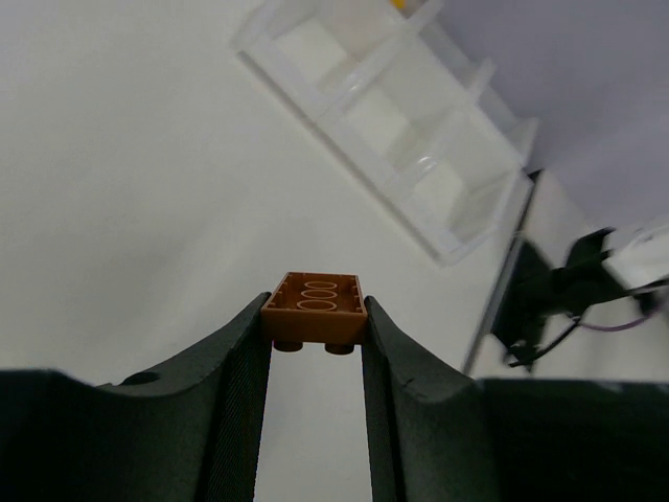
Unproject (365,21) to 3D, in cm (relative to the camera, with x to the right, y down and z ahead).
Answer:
(4.2, -30.2, 52.8)

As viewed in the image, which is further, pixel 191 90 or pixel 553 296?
pixel 553 296

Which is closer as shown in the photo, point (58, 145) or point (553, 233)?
point (58, 145)

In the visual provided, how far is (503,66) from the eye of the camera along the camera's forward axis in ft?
2.198

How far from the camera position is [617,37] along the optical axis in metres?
0.574

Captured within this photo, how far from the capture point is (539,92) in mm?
670

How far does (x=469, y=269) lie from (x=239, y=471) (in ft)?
1.697

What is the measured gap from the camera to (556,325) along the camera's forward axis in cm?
63.8

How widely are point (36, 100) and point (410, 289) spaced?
1.355 ft

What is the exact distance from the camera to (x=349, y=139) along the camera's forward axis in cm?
46.8

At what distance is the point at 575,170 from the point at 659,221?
31.3 centimetres

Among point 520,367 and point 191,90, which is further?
point 520,367

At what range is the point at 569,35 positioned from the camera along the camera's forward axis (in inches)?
23.54

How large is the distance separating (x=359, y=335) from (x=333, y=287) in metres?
0.042

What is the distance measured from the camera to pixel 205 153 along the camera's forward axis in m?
0.406

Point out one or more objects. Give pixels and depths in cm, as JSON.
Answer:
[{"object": "orange brick", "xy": [315, 297], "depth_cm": 14.5}]

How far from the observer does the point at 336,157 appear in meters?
0.496

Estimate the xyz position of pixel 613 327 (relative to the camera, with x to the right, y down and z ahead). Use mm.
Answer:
(508, 135, 734)
